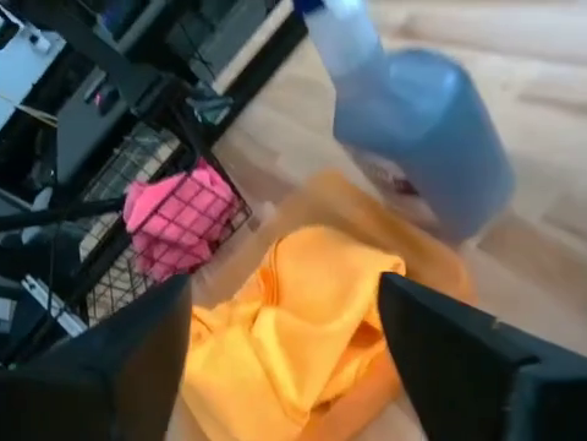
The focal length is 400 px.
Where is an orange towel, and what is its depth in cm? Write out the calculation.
Pixel: (285, 344)
Opposite edges: (196, 418), (377, 250)
Span in the image = √((377 − 196)² + (418 − 250)²) = 247 px
True span ≈ 18.4 cm
Depth = focal length × true span / span in the image = 400 × 18.4 / 247 = 29.8 cm
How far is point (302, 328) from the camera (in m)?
0.272
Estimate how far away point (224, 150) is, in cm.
67.2
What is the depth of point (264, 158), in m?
0.579
